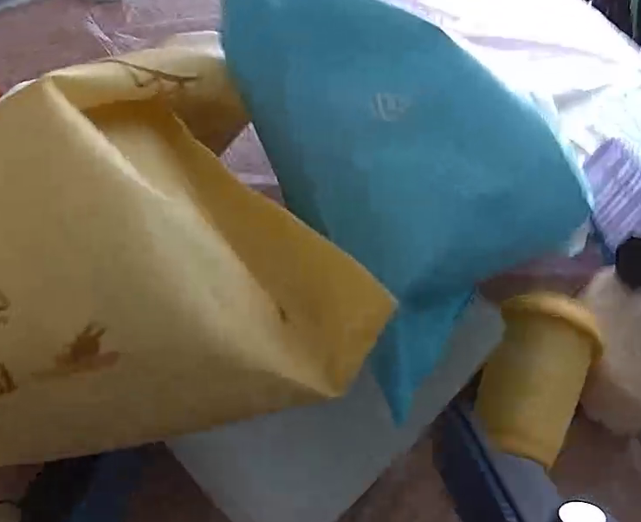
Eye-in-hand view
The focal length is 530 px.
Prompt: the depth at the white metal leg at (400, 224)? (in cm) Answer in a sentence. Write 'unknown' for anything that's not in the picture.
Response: unknown

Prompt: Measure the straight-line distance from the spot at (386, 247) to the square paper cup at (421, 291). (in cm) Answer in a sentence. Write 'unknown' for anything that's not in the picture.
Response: unknown

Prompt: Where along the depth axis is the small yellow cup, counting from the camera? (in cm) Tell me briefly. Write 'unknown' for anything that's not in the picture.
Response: About 11.7cm from the camera.

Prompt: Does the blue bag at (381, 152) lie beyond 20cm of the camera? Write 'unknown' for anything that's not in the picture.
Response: no

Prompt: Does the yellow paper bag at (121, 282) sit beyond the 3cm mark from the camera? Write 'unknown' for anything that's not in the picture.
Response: yes

